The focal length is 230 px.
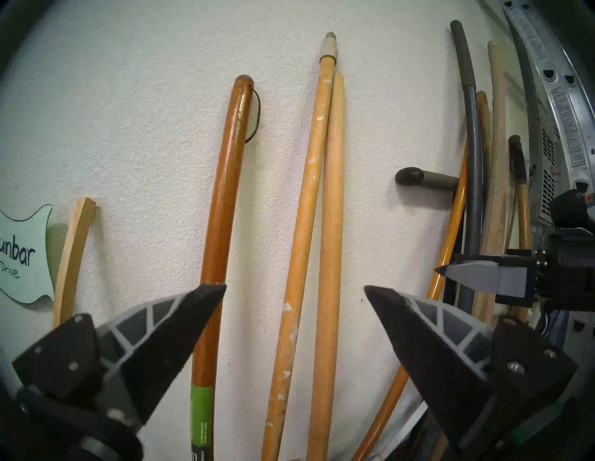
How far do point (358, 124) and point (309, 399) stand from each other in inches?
22.12

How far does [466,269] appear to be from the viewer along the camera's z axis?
192mm

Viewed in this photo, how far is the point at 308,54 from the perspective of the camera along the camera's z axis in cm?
35.6

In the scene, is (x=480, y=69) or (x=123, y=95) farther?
(x=480, y=69)

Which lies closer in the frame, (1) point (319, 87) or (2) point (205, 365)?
(2) point (205, 365)

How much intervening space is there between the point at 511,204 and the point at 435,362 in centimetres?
88.7

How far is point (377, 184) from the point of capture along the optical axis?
1.436ft

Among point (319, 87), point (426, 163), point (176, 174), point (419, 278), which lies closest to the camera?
point (176, 174)

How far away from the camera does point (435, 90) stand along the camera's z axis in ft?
1.550

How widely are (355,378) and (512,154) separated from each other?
82.9 cm

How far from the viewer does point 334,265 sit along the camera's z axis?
30.7cm

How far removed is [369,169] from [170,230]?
0.361 meters

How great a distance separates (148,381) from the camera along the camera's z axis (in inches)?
2.42

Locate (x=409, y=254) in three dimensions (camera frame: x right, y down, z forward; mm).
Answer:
(256, 57, 493)

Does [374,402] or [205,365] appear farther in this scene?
[374,402]

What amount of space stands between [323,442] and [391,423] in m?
0.467

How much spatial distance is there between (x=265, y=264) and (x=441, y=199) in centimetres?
44.2

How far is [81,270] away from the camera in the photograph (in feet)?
0.890

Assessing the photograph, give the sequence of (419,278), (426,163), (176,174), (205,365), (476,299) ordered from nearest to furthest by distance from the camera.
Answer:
(205,365) → (176,174) → (476,299) → (426,163) → (419,278)

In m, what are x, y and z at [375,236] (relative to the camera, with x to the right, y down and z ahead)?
(0.160, 0.014, 0.450)

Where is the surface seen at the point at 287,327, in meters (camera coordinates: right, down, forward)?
(-0.010, 0.120, 0.269)

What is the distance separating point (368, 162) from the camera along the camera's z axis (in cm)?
42.5

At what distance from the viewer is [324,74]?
33.0 cm
